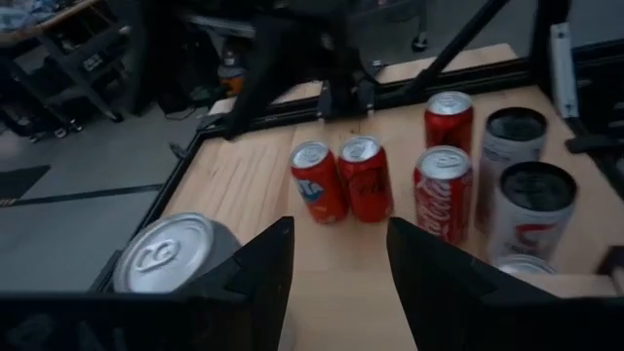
**What's the distance from my viewpoint to pixel 194,100?**
3.01 meters

**Work out how far pixel 105,121 is from the camera's viewpoint.**
3.53 meters

**dist pixel 194,100 to pixel 187,159?**
2.54 meters

